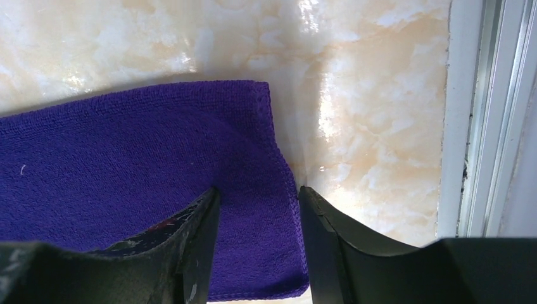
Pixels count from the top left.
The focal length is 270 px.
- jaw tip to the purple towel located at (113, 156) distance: 0.08 m
